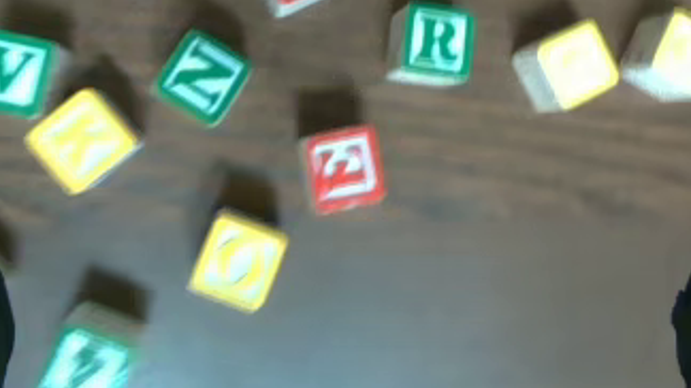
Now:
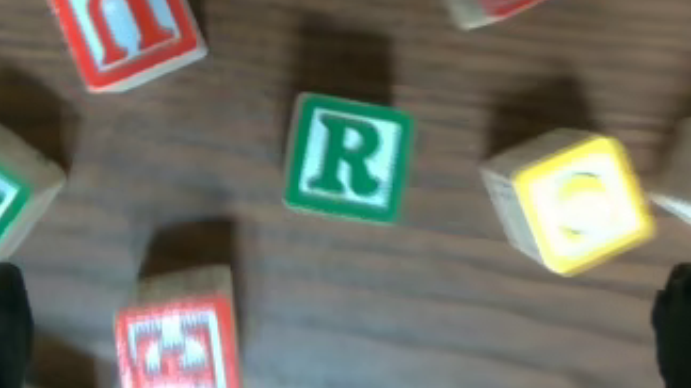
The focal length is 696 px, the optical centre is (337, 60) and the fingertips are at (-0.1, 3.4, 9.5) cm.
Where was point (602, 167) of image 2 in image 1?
[589, 43]
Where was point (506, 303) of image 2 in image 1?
[532, 146]
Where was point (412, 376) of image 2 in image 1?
[479, 195]
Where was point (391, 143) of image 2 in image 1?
[462, 32]
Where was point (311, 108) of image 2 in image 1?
[415, 9]
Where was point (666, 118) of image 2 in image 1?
[624, 24]
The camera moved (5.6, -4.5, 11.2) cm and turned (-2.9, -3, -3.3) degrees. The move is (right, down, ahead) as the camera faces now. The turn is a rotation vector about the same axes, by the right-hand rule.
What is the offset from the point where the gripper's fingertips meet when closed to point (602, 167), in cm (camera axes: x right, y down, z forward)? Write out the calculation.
Match in image 1: (589, 43)
Lens distortion: small
Corrected for the turn = (589, 43) rotated by (2.9, 3, 3.3) degrees = (633, 23)
Shift in y = 23 - 167 = -144 px
Pixels from centre = 23 - 60 = -37 px
Depth = (focal length * move down - pixels from centre * move ahead) / shift = (696 * (-4.5) - (-37) * 11.2) / (-144) = (-3132 - (-414.4)) / (-144) = -2717.6 / (-144) = 18.9 cm
Right of the camera = (x - centre x) * depth / focal length = (602 - 337) * 18.9 / 696 = 7.2 cm
Down from the camera = (y - centre y) * depth / focal length = (167 - 60) * 18.9 / 696 = 2.9 cm
From the fingertips = (right, down, depth) - fingertips = (7.2, 2.9, 18.9) - (-0.1, 3.4, 9.5) = (7.3, -0.5, 9.4) cm
Between the fingers? no
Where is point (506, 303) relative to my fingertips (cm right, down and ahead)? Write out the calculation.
Match in image 1: (532, 146)
Lens distortion: small
Corrected for the turn = (532, 146) rotated by (2.9, 3, 3.3) degrees = (566, 124)
Shift in y = 124 - 303 = -179 px
Pixels from centre = 124 - 60 = 64 px
Depth = (focal length * move down - pixels from centre * move ahead) / shift = (696 * (-4.5) - 64 * 11.2) / (-179) = (-3132 - 716.8) / (-179) = -3848.8 / (-179) = 21.5 cm
Right of the camera = (x - centre x) * depth / focal length = (506 - 337) * 21.5 / 696 = 5.2 cm
Down from the camera = (y - centre y) * depth / focal length = (303 - 60) * 21.5 / 696 = 7.5 cm
From the fingertips = (right, down, depth) - fingertips = (5.2, 7.5, 21.5) - (-0.1, 3.4, 9.5) = (5.3, 4.1, 12.0) cm
Between the fingers? no
